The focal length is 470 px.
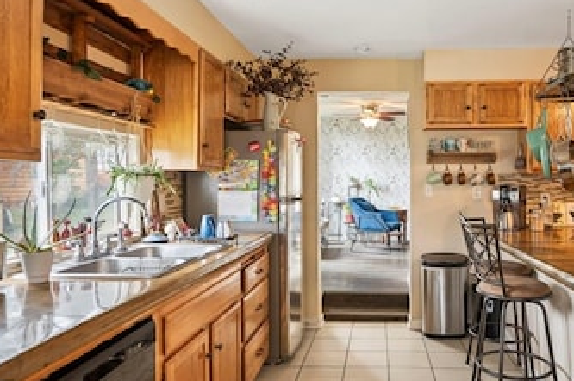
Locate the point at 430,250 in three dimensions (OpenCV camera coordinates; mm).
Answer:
(1297, 537, 4060)

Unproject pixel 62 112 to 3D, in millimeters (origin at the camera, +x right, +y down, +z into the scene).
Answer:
(-1012, -371, 2405)

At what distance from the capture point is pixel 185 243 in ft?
9.25

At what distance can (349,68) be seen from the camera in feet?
14.0

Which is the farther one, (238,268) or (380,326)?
(380,326)

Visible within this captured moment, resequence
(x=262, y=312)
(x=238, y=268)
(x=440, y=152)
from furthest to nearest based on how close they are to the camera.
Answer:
(x=440, y=152)
(x=262, y=312)
(x=238, y=268)

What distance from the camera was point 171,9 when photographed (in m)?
2.71

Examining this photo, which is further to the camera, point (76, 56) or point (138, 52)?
point (138, 52)

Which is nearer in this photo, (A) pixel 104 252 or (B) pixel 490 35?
(A) pixel 104 252

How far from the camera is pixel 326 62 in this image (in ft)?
14.1

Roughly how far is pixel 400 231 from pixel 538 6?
558 cm

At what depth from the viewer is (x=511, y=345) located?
340cm

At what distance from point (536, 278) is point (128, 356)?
2247 millimetres

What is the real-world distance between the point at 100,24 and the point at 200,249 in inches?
48.5

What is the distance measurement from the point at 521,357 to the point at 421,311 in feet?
3.72

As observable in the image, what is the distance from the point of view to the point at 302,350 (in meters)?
3.71

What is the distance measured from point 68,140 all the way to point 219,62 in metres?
1.12

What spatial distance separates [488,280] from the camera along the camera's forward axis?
256 centimetres

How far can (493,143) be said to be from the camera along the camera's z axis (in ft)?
12.7

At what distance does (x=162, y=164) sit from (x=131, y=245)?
51 centimetres

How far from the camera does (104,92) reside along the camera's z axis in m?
2.32

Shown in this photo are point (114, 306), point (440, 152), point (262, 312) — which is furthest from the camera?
point (440, 152)

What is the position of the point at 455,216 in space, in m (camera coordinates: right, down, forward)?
(1.52, 0.23, 3.98)
